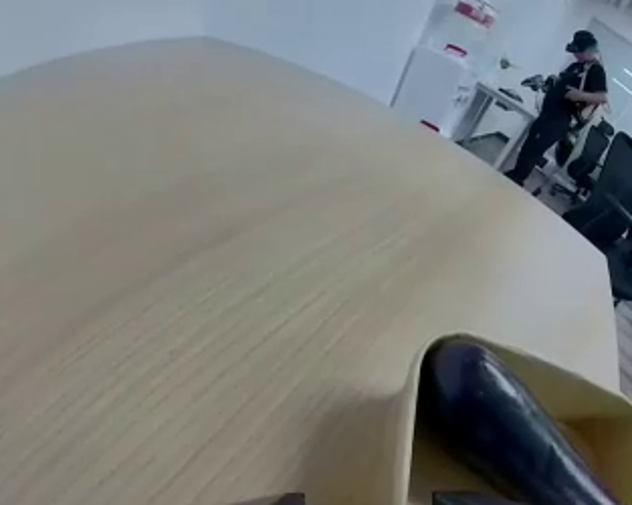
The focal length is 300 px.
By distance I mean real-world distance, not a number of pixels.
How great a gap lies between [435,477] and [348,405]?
53 mm

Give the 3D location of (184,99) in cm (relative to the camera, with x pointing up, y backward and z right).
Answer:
(18.5, -36.3, -15.5)

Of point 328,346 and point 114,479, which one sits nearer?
point 114,479

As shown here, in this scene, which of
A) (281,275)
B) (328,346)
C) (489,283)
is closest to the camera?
(328,346)

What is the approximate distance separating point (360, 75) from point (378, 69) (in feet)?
0.426

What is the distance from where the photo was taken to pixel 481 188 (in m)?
0.378

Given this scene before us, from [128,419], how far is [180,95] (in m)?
0.380

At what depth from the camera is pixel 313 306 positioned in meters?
0.171

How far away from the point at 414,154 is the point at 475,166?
12.3cm

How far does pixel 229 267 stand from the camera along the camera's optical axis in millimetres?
180

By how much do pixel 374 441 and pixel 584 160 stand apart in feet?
13.939

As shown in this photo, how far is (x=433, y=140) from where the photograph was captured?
46.4cm

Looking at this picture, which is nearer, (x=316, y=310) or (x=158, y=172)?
(x=316, y=310)

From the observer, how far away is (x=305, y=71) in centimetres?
59.4

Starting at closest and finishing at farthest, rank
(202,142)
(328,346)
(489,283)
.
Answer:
1. (328,346)
2. (489,283)
3. (202,142)

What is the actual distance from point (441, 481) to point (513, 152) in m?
3.096

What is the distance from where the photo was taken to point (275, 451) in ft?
0.356

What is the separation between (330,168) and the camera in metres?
0.297

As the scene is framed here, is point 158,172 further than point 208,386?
Yes

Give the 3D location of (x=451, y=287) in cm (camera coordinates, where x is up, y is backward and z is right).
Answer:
(-2.3, -21.2, 9.9)

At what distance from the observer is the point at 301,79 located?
0.531 meters

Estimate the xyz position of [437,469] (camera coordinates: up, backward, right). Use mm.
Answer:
(-92, -101, 51)

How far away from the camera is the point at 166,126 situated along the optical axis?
302 millimetres
